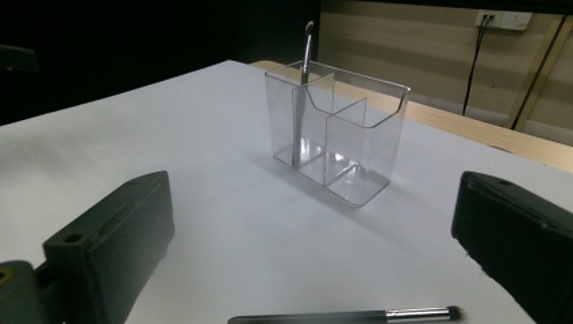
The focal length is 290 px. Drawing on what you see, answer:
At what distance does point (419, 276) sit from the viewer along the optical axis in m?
0.21

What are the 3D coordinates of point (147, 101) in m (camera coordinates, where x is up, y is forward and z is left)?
(0.101, 0.499, 0.236)

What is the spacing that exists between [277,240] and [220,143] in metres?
0.18

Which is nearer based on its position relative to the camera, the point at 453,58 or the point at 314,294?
the point at 314,294

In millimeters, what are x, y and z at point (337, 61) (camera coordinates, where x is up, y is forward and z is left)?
(577, 1696, -296)

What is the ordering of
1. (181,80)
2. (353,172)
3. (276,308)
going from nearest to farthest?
1. (276,308)
2. (353,172)
3. (181,80)

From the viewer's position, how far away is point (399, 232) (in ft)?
0.81

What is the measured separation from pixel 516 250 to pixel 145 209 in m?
0.09

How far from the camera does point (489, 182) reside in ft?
0.24

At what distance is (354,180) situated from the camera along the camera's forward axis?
26.0 centimetres

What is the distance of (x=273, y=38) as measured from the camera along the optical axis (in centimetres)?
118.5

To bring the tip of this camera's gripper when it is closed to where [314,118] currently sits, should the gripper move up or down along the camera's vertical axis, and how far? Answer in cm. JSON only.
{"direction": "up", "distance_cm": 4.5}

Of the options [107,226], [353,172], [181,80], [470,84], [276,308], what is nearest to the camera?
[107,226]

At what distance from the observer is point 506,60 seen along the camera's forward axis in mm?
1160

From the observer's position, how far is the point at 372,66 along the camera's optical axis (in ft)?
5.12

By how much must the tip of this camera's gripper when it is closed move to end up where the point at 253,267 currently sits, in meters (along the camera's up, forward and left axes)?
(-0.077, 0.115, 0.034)

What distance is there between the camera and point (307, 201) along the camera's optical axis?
0.28 meters

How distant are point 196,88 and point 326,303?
45.2 cm

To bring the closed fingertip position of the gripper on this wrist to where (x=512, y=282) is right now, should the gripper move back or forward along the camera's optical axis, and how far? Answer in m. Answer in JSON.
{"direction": "back", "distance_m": 0.045}

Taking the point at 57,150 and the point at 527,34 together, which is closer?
the point at 57,150

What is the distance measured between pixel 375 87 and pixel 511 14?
120.7 centimetres

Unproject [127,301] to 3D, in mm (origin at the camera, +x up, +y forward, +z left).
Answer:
(-32, 67, 36)

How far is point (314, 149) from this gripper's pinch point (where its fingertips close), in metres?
0.17

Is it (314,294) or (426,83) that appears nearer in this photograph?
(314,294)

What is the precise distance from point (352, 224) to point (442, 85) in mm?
1357

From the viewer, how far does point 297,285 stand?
0.701 ft
